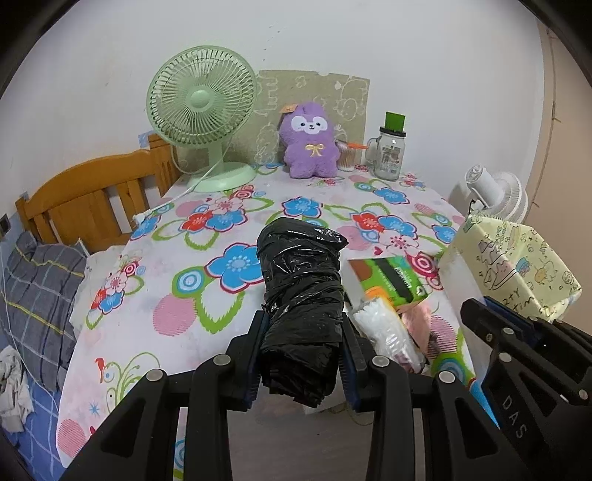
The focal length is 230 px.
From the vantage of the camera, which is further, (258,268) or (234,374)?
(258,268)

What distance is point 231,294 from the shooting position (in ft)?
0.814

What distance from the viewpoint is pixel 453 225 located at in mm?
392

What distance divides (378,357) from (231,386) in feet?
0.179

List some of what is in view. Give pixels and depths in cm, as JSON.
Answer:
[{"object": "green lid", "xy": [395, 121], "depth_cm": 45.8}, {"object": "flowered tablecloth", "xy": [229, 225], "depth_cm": 35.9}, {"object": "crumpled black plastic bag roll", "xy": [302, 278], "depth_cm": 11.5}, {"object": "green desk fan", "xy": [201, 110], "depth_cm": 31.7}]

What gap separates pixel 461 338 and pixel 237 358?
0.246 metres

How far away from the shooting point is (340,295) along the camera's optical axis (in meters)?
0.109

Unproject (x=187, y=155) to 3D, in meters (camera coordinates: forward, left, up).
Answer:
(0.563, 0.328, 0.302)

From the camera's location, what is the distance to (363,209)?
414 mm

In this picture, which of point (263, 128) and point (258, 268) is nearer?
point (258, 268)

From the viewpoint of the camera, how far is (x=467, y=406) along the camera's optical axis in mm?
47

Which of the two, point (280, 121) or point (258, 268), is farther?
point (280, 121)

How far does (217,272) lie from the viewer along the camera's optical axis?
273 mm

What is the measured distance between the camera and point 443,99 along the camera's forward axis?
0.514 meters

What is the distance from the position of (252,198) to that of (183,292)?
0.830 feet

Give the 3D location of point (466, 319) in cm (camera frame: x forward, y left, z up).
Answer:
(11.6, -11.0, -4.0)

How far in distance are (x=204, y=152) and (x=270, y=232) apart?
58.0 cm

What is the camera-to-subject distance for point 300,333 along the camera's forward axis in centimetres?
8.8
